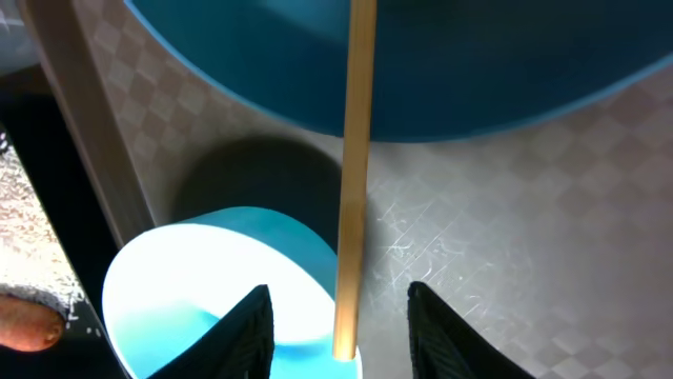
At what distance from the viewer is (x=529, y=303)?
15.7 centimetres

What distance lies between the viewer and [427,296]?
0.083 m

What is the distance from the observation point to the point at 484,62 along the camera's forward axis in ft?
0.375

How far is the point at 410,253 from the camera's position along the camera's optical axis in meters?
0.163

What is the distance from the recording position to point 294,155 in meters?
0.158

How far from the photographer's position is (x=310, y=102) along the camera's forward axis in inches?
4.24

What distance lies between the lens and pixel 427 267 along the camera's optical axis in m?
0.163

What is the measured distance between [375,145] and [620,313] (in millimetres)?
131

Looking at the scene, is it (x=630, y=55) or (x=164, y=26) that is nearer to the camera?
(x=630, y=55)

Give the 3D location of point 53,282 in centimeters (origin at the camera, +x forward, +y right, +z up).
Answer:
(22.4, -18.6, -6.3)

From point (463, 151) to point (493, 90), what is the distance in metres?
0.044

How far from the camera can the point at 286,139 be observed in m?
0.157

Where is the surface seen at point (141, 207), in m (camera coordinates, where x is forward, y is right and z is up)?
(0.185, -0.104, -0.011)

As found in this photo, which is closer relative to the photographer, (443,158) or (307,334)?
(443,158)

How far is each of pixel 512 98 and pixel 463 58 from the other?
3.4 cm

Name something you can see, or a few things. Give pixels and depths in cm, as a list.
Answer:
- dark-blue plate (421, 63): 12.5 cm
- wooden chopstick (357, 158): 8.4 cm
- white bowl (201, 284): 19.2 cm

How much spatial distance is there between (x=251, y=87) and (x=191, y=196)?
9.4 centimetres

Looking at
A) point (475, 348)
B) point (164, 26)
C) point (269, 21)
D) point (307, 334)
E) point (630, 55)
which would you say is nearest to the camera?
point (475, 348)
